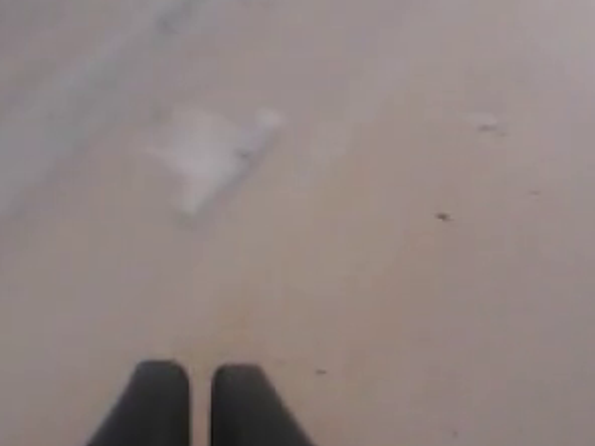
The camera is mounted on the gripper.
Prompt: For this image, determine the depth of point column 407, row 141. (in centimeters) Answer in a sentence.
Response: From the lens, point column 407, row 141 is about 31.7 cm away.

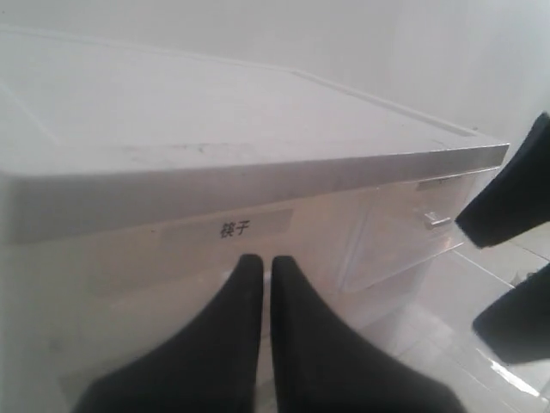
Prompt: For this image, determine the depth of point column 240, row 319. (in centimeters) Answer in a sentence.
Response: From the lens, point column 240, row 319 is about 8.0 cm away.

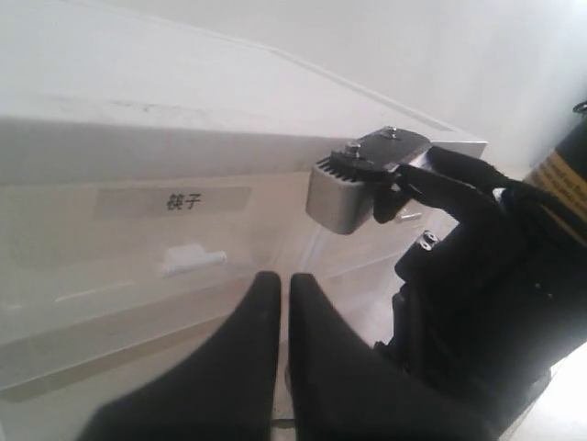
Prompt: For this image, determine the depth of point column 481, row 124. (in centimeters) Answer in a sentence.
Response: From the lens, point column 481, row 124 is about 106.7 cm away.

